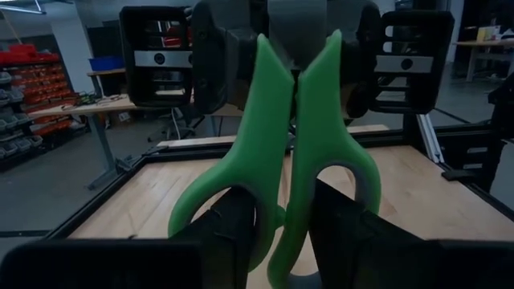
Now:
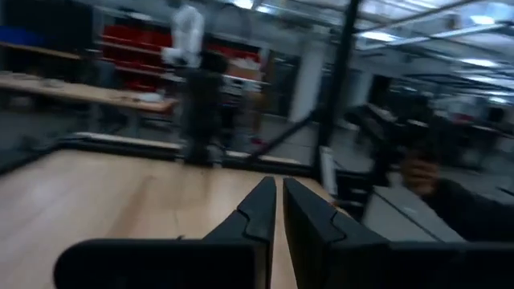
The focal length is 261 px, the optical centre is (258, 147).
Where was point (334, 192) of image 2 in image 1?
[440, 159]
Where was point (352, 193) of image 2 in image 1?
[469, 153]
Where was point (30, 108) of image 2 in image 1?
[131, 120]
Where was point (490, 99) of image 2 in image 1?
out of view
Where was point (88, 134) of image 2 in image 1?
[166, 143]
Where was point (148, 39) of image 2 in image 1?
hidden
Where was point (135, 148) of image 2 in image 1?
[208, 149]
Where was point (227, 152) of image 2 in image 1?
hidden
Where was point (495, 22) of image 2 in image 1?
out of view
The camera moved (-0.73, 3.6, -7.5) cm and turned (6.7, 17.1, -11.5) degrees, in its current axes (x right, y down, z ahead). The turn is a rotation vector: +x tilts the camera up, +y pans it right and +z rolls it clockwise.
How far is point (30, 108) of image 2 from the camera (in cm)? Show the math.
In image 1: (131, 120)
Lens distortion: small
Without the rotation = (131, 120) rotated by (-6.7, -17.1, 11.5) degrees = (25, 109)
Parallax in x = 25 − 30 = -5 px, too small to triangulate
Depth ≈ 334.0 cm
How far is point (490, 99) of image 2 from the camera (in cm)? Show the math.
In image 1: out of view, so can't triangulate
Depth ≈ 450.8 cm
